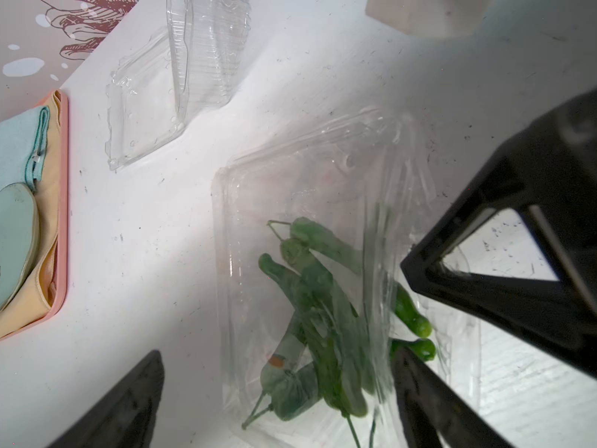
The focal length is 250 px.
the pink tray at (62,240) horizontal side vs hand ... left
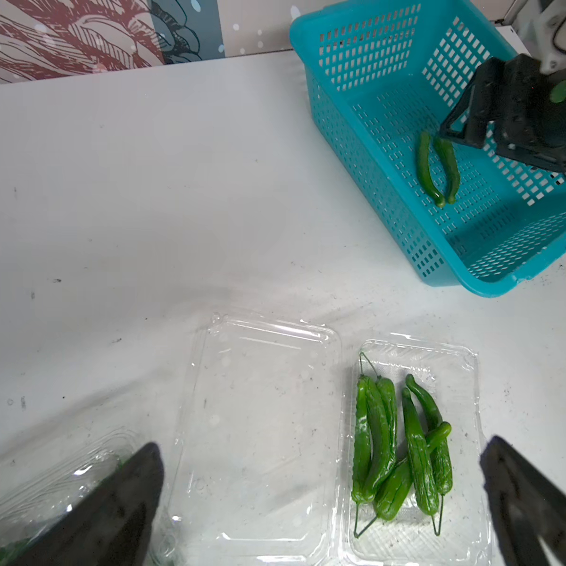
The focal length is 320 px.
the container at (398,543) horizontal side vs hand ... right
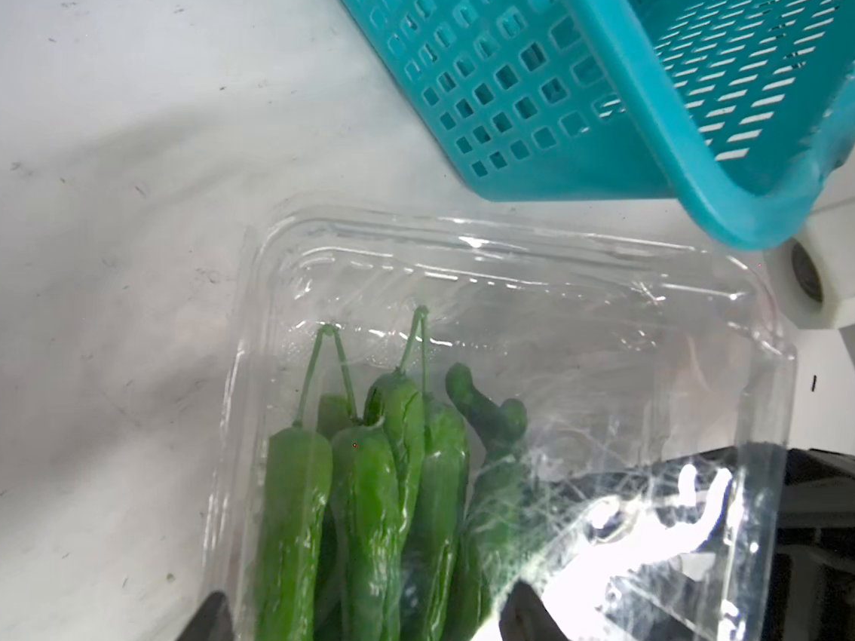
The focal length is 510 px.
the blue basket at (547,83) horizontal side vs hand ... right
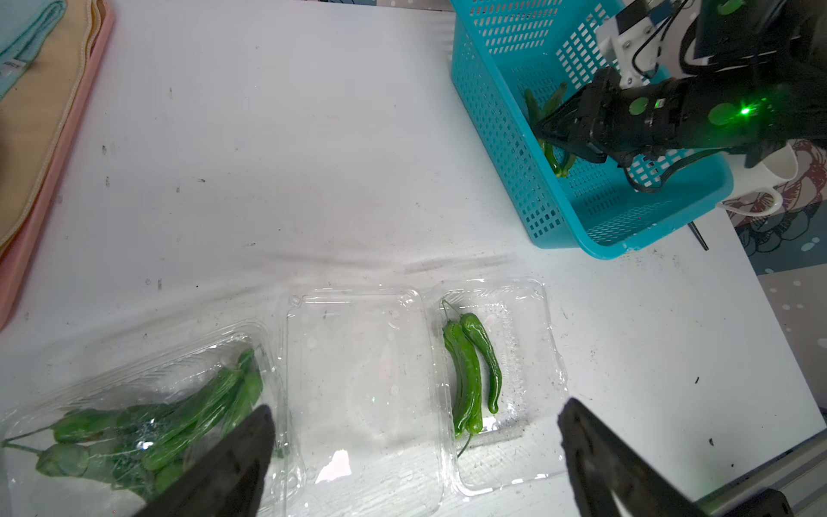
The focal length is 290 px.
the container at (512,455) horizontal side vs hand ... right
